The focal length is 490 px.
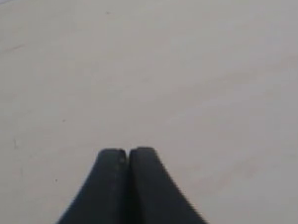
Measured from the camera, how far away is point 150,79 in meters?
0.43

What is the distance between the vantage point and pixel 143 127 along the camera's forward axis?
1.274 ft

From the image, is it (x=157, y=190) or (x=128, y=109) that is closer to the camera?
(x=157, y=190)

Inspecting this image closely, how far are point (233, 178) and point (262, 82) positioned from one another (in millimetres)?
96

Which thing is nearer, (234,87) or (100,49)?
(234,87)

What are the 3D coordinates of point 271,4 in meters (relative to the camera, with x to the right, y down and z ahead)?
(0.118, -0.103, 0.469)

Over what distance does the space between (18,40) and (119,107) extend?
20.4 centimetres

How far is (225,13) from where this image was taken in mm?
478

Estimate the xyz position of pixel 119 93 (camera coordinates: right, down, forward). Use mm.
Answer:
(-26, -16, 429)

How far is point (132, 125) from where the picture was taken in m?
0.39

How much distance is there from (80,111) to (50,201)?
0.09 metres

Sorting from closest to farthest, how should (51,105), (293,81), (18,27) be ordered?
(293,81), (51,105), (18,27)

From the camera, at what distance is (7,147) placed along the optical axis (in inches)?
16.35

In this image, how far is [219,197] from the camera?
0.32m

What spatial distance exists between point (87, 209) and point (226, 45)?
14.49 inches

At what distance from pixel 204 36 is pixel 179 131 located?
125 mm

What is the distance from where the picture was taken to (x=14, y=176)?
1.270 feet

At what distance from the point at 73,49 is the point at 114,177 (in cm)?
42.0

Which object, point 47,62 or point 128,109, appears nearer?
point 128,109

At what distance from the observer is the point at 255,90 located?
0.39m

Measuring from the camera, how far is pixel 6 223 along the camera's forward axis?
0.35 m

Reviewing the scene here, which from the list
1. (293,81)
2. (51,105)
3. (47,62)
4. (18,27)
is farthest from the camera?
(18,27)

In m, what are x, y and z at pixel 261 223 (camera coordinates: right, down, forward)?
(0.065, 0.064, 0.302)
